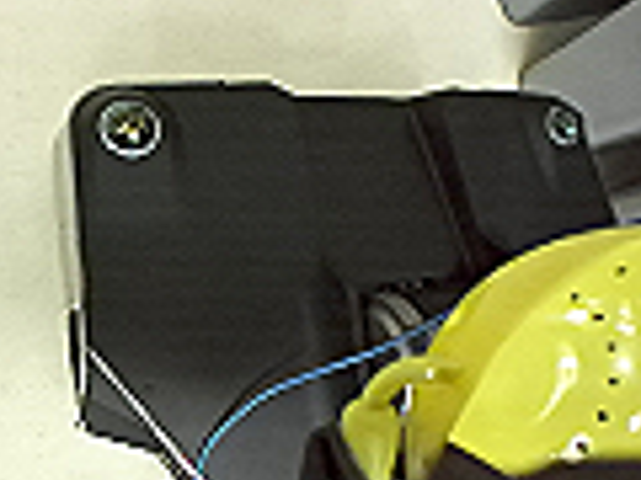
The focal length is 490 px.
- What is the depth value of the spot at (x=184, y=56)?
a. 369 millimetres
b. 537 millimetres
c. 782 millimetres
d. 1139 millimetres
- c
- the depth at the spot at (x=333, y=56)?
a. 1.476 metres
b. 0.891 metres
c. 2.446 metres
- b
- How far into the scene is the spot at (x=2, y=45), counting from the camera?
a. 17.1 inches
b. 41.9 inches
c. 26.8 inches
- c
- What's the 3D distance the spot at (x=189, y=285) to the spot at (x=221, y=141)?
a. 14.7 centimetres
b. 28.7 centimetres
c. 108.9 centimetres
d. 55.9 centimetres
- a
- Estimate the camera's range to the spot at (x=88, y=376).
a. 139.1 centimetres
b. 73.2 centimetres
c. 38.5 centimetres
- c
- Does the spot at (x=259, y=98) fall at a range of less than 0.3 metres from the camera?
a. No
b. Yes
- a
